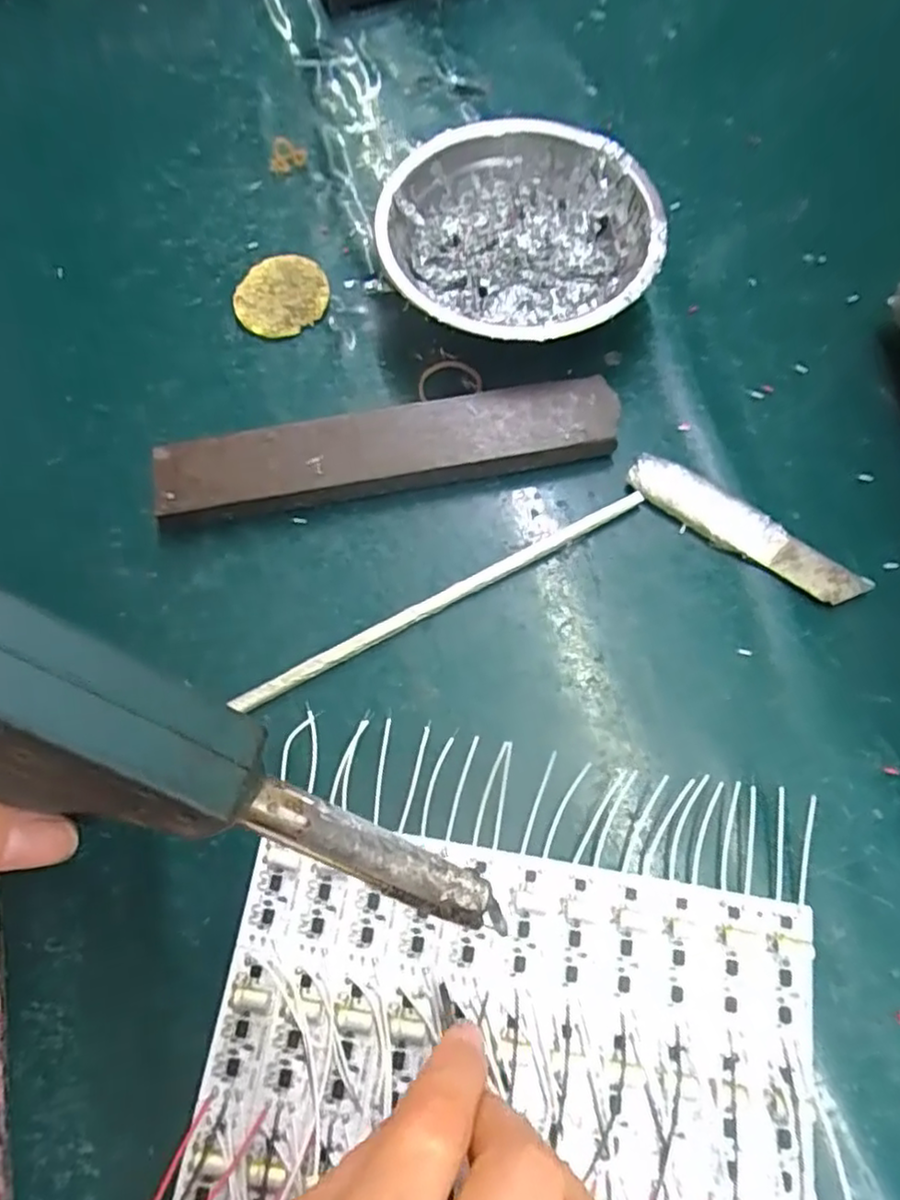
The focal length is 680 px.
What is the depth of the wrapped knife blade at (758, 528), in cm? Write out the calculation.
Edges: (631, 466), (856, 598)
Real size ≈ 10.9 cm
Apparent size = √((856 − 631)² + (598 − 466)²) = 261 px
Depth = focal length × real size ÷ apparent size = 680 × 10.9 ÷ 261 = 28.4 cm
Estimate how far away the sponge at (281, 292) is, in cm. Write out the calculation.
Edges: (232, 297), (330, 297)
Real size ≈ 4.8 cm
Apparent size = 330 − 232 = 98 px
Depth = focal length × real size ÷ apparent size = 680 × 4.8 ÷ 98 = 33.3 cm
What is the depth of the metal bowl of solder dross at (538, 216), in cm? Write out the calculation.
Edges: (374, 229), (667, 229)
Real size ≈ 13.6 cm
Apparent size = 667 − 374 = 293 px
Depth = focal length × real size ÷ apparent size = 680 × 13.6 ÷ 293 = 31.6 cm
